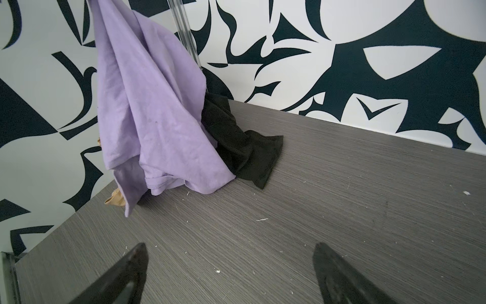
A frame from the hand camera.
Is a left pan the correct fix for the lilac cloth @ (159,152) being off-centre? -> Yes
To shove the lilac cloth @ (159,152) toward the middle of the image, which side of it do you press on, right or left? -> Left
